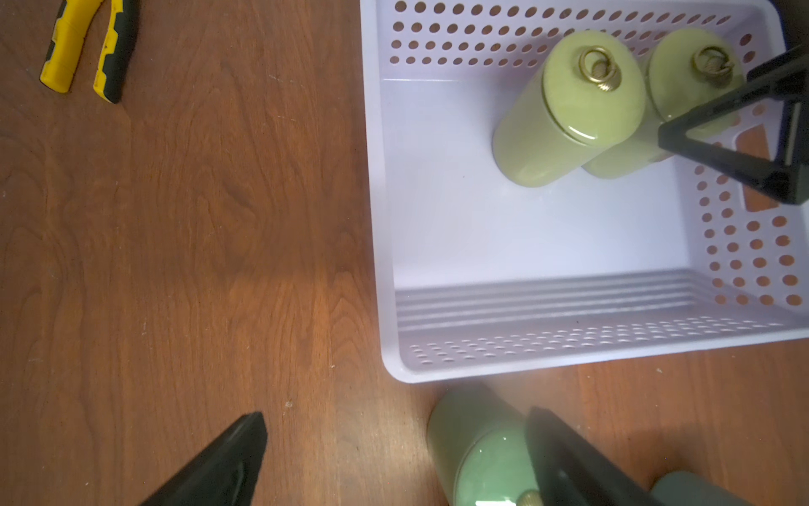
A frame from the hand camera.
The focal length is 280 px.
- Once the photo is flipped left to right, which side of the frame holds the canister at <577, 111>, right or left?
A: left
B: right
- A
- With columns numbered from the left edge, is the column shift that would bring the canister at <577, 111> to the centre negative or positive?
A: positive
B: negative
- B
